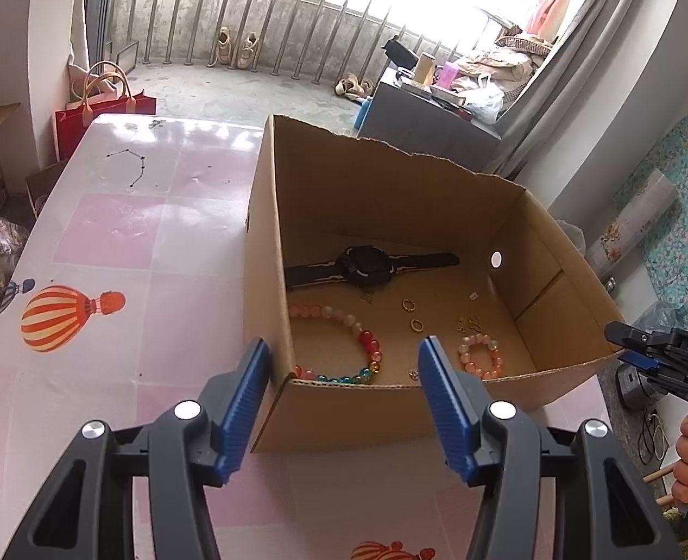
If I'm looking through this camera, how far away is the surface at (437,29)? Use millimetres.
1957 millimetres
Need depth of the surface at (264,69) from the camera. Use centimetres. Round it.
206 centimetres
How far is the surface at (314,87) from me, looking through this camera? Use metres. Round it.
2.18 metres
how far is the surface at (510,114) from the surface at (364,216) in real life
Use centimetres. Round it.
162 centimetres
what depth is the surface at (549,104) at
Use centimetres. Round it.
132 centimetres
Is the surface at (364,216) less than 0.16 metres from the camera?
no
